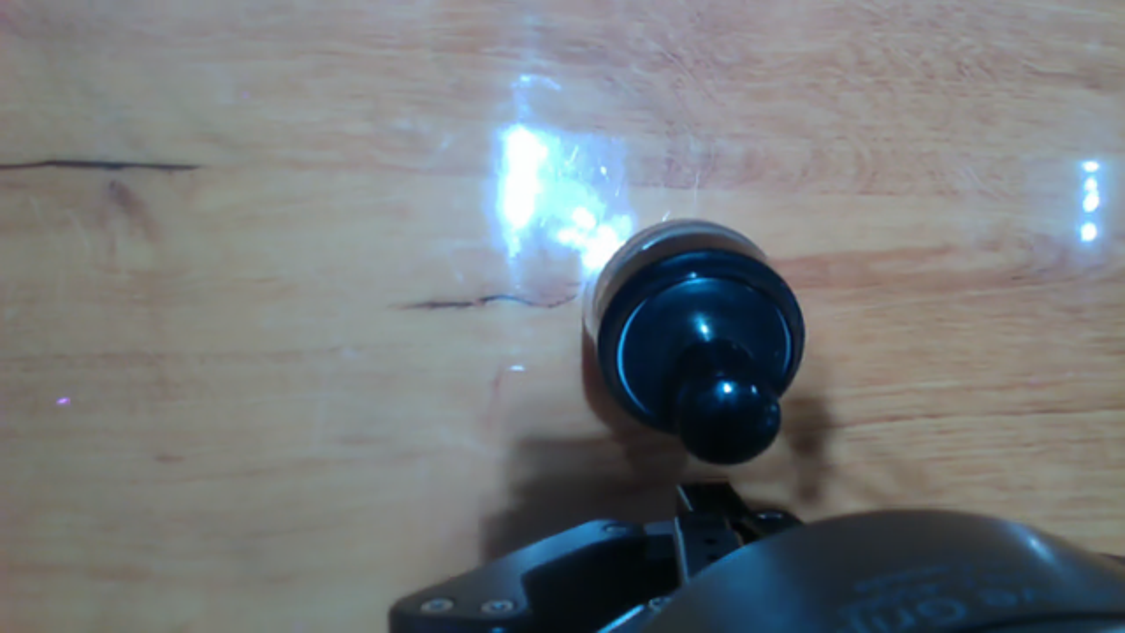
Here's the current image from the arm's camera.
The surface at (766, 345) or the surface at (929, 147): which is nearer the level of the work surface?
surface at (929, 147)
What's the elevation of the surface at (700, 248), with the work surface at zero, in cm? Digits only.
11.8
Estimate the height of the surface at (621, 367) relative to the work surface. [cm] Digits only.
11.6
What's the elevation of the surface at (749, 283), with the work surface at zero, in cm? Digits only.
12.2
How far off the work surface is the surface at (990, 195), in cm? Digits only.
0.0
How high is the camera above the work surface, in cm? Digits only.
35.8
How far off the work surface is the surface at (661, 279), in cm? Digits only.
12.2
